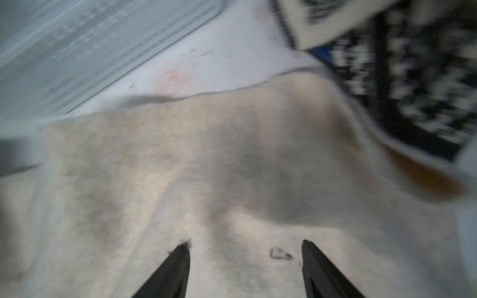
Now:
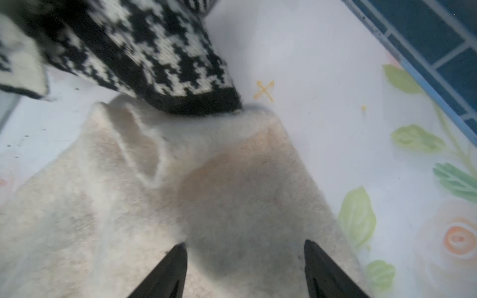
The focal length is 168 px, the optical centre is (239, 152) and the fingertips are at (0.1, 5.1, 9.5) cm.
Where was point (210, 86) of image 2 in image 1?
[460, 139]
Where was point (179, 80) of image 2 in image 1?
[447, 122]
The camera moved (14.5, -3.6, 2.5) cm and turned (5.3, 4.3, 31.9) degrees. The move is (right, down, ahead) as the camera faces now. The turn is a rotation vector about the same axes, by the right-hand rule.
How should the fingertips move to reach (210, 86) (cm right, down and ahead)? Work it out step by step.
In image 1: (460, 139)
Lens distortion: small
With the camera's turn undone = (460, 139) rotated by (-5.3, -4.3, -31.9) degrees = (392, 55)
Disparity in x = 392 - 210 = 182 px
Pixels from centre = 392 - 239 = 153 px
Depth = (focal length × move right - pixels from centre × move ahead) / disparity = (168 × 14.5 - 153 × 2.5) / 182 = (2436 - 382.5) / 182 = 2053.5 / 182 = 11.3 cm
Right of the camera ≈ -2.0 cm
Down from the camera ≈ -4.2 cm
From the fingertips = (right, down, depth) - fingertips = (-2.0, -4.2, 11.3) - (0.1, 5.1, 9.5) = (-2.1, -9.3, 1.8) cm
Between the fingers? no
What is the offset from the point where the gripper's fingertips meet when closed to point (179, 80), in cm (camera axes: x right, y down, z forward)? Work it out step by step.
In image 1: (447, 122)
Lens distortion: small
With the camera's turn undone = (447, 122) rotated by (-5.3, -4.3, -31.9) degrees = (375, 49)
Disparity in x = 375 - 179 = 196 px
Pixels from centre = 375 - 239 = 136 px
Depth = (focal length × move right - pixels from centre × move ahead) / disparity = (168 × 14.5 - 136 × 2.5) / 196 = (2436 - 340) / 196 = 2096 / 196 = 10.7 cm
Right of the camera ≈ -3.8 cm
Down from the camera ≈ -4.3 cm
From the fingertips = (right, down, depth) - fingertips = (-3.8, -4.3, 10.7) - (0.1, 5.1, 9.5) = (-3.9, -9.4, 1.2) cm
Between the fingers? no
